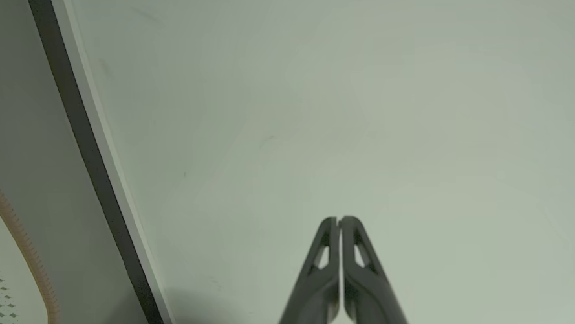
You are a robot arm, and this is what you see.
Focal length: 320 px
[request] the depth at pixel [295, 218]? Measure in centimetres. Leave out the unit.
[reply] 67.6
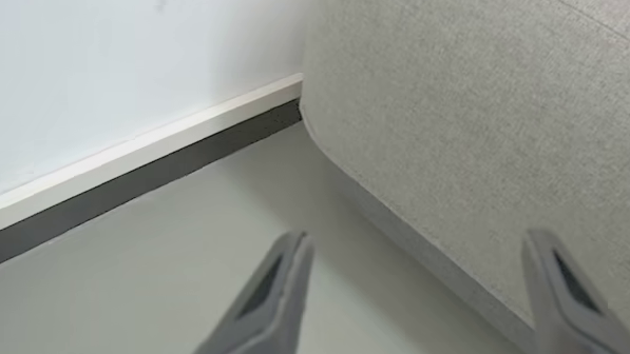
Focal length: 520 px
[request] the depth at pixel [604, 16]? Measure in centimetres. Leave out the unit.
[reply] 28.7
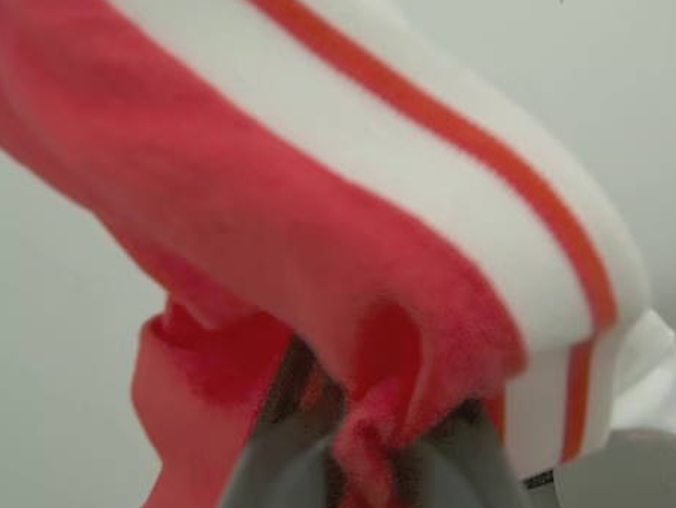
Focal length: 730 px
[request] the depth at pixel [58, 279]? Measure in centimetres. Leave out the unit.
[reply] 58.6
